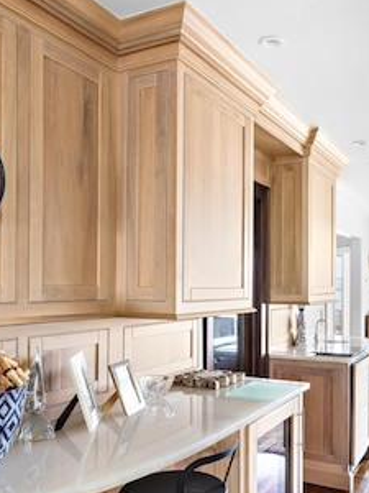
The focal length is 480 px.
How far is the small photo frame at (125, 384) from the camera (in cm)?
186.8
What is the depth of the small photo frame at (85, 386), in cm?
168.0
